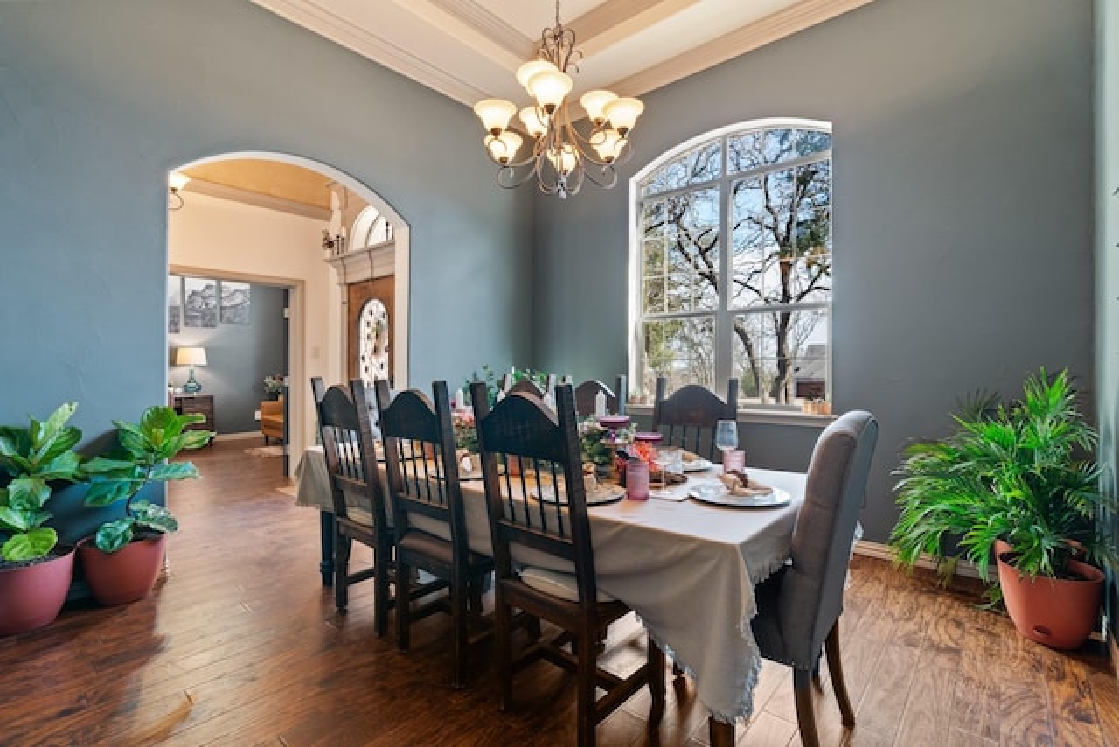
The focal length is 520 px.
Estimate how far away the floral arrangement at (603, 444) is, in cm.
209.8
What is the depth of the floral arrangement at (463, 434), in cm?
240.6
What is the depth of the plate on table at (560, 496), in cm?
177.6
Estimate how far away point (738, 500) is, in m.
1.710
